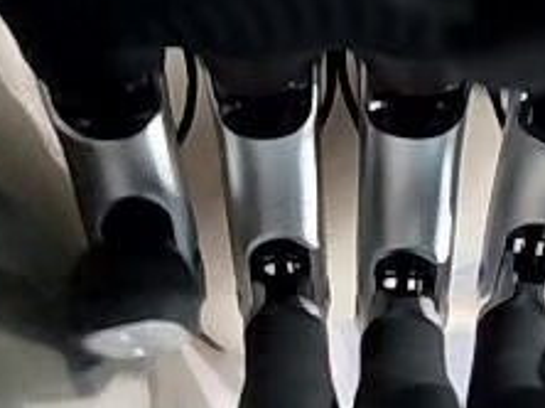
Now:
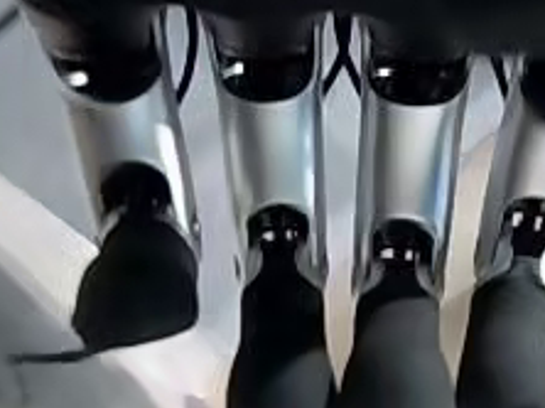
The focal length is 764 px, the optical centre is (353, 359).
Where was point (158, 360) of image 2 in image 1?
hidden
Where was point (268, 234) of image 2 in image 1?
moved
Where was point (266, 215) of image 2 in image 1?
moved
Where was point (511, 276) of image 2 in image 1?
moved
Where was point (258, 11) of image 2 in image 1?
on the gripper
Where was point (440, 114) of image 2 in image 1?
moved
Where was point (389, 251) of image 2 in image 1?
moved
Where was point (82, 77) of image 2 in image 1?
on the gripper
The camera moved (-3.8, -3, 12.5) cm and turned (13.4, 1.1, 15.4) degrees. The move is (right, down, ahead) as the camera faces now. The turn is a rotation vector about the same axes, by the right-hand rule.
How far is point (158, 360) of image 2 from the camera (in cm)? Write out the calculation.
Same point in image 1: hidden, so can't triangulate
Depth by eye ≈ 22.4 cm
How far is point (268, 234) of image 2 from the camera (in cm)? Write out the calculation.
Same point in image 1: it moved, so can't triangulate
Depth by eye ≈ 13.7 cm
